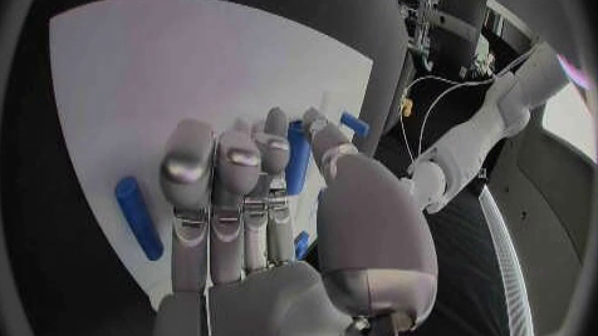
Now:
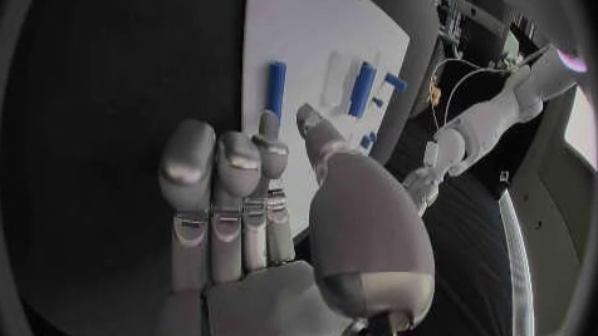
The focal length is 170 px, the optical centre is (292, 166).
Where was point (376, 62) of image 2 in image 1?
[323, 106]
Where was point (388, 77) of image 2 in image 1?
[345, 118]
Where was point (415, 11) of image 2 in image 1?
[379, 27]
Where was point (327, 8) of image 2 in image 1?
[205, 58]
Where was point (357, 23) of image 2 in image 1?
[278, 63]
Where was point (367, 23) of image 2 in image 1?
[299, 58]
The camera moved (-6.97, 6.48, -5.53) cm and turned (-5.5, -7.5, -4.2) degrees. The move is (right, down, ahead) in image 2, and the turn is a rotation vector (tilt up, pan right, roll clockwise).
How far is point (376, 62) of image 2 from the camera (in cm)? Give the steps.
In image 1: (323, 106)
Lens distortion: too large to triangulate
Depth: about 23.9 cm
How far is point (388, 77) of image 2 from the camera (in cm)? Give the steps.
In image 1: (345, 118)
Lens distortion: too large to triangulate
Depth: about 27.3 cm
